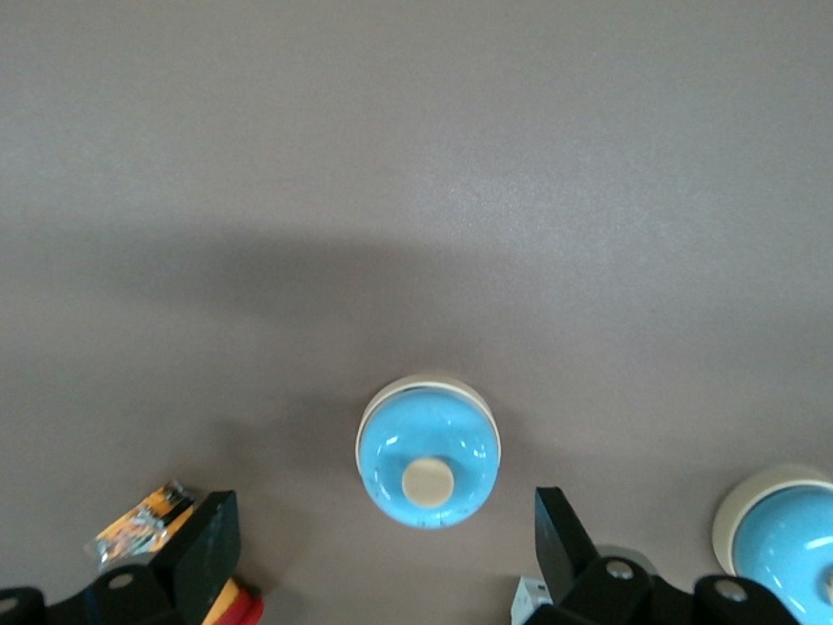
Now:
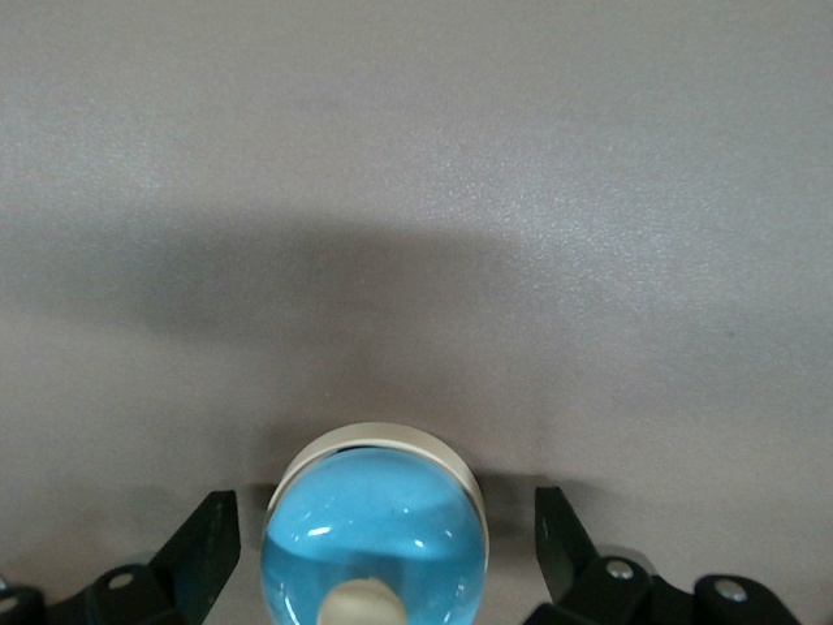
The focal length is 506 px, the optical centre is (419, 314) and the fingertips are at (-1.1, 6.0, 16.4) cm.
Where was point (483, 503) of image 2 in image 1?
[497, 425]
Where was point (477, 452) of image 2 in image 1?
[492, 393]
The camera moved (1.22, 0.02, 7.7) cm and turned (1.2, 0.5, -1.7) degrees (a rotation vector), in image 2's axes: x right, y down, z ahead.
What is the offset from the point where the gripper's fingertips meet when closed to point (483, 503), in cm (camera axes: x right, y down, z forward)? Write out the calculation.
In image 1: (497, 425)
Lens distortion: small
Without the rotation = (497, 425) rotated by (-1.2, -0.5, 1.7) degrees = (489, 438)
Disparity in y = 438 − 503 = -65 px
Pixels from centre = 438 − 314 = 124 px
Depth = (focal length × move down − pixels from centre × move ahead) / disparity = (506 × 0.02 − 124 × 7.7) / (-65) = (10.12 − 954.8) / (-65) = -944.68 / (-65) = 14.5 cm
Right of the camera = (x − centre x) × depth / focal length = (483 − 419) × 14.5 / 506 = 1.8 cm
Down from the camera = (y − centre y) × depth / focal length = (503 − 314) × 14.5 / 506 = 5.4 cm
Offset = (right, down, depth) − fingertips = (1.8, 5.4, 14.5) − (-1.1, 6.0, 16.4) = (2.9, -0.6, -1.9) cm
Between the fingers? maybe
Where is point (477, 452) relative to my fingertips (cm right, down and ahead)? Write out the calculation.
In image 1: (492, 393)
Lens distortion: small
Without the rotation = (492, 393) rotated by (-1.2, -0.5, 1.7) degrees = (485, 406)
Disparity in y = 406 − 452 = -46 px
Pixels from centre = 406 − 314 = 92 px
Depth = (focal length × move down − pixels from centre × move ahead) / disparity = (506 × 0.02 − 92 × 7.7) / (-46) = (10.12 − 708.4) / (-46) = -698.28 / (-46) = 15.2 cm
Right of the camera = (x − centre x) × depth / focal length = (477 − 419) × 15.2 / 506 = 1.7 cm
Down from the camera = (y − centre y) × depth / focal length = (452 − 314) × 15.2 / 506 = 4.1 cm
Offset = (right, down, depth) − fingertips = (1.7, 4.1, 15.2) − (-1.1, 6.0, 16.4) = (2.8, -1.9, -1.2) cm
Between the fingers? no
